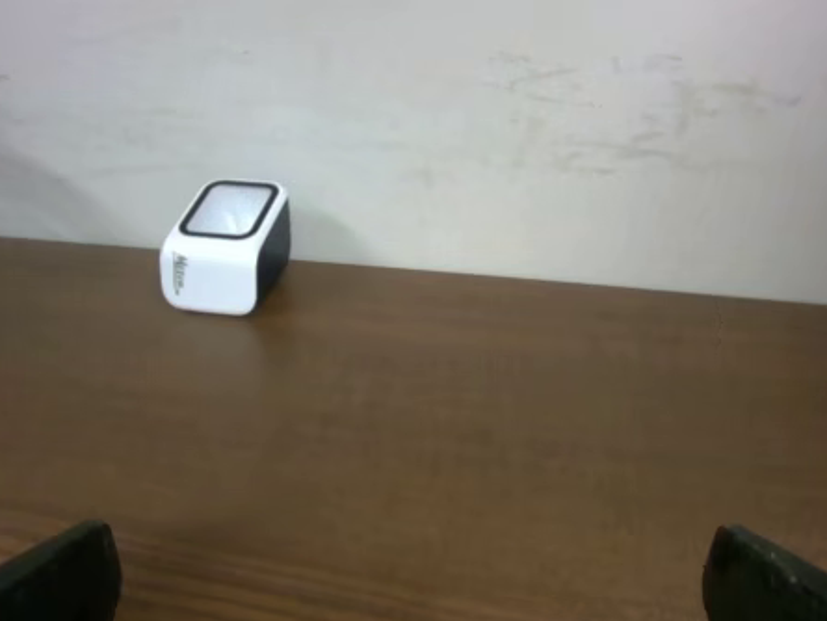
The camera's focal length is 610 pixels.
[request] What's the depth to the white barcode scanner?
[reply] 51.4 cm
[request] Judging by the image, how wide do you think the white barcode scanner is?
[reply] 11.5 cm
